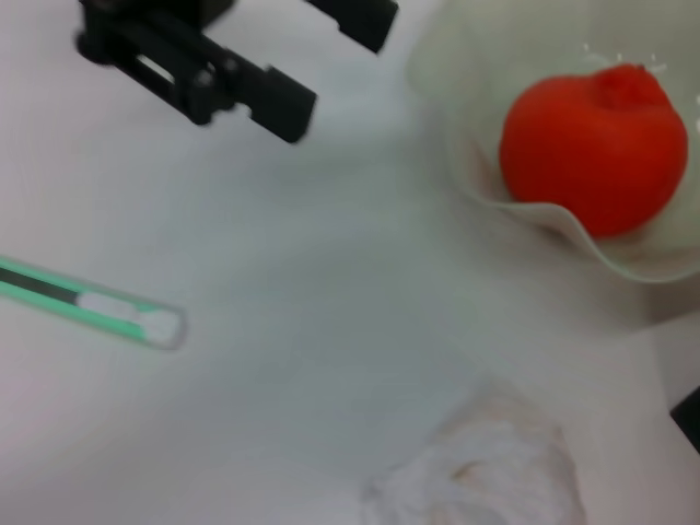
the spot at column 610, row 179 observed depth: 281 mm
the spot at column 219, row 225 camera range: 333 mm
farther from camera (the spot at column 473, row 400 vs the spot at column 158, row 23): the spot at column 473, row 400
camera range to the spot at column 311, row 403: 284 mm
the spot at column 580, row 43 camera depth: 379 mm
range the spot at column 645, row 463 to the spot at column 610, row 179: 117 mm
